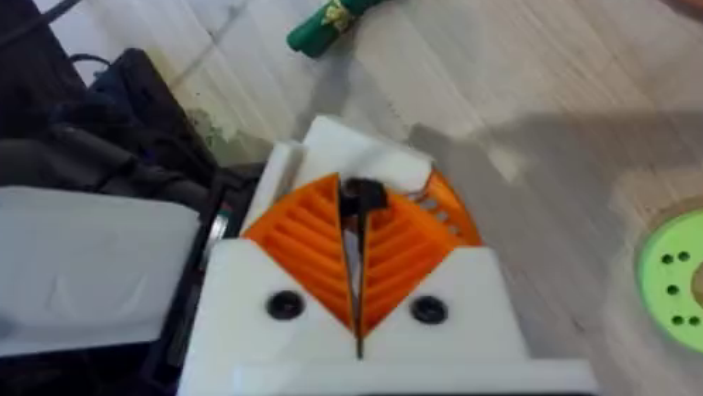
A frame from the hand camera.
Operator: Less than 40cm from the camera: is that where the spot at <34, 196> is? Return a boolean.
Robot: True
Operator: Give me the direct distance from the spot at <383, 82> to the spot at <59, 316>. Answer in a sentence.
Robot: The distance from the spot at <383, 82> to the spot at <59, 316> is 26.6cm.
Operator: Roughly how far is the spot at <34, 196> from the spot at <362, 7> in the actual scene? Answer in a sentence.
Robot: The vector from the spot at <34, 196> to the spot at <362, 7> has a length of 26.6cm.
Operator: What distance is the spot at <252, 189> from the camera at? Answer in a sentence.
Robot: The depth of the spot at <252, 189> is 21.0cm.
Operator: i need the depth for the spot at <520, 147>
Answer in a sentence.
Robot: The distance from the camera to the spot at <520, 147> is 35.3cm.
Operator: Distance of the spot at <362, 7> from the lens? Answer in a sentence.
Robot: From the viewpoint of this photo, the spot at <362, 7> is 36.5cm away.
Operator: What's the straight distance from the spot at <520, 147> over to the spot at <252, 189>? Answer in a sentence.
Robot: The straight-line distance between the spot at <520, 147> and the spot at <252, 189> is 21.4cm.
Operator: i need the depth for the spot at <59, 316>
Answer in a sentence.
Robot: The depth of the spot at <59, 316> is 18.0cm.
